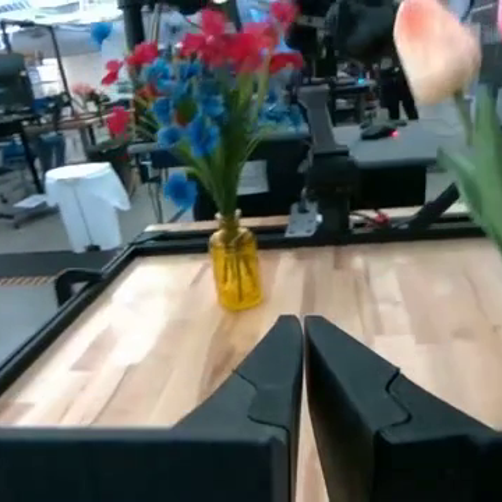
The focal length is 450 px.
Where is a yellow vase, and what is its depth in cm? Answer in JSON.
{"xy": [232, 243], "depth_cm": 58.7}
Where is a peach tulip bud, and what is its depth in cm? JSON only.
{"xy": [439, 49], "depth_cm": 19.0}
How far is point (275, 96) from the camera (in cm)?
53.1
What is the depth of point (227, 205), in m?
0.570
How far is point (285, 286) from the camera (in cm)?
65.0
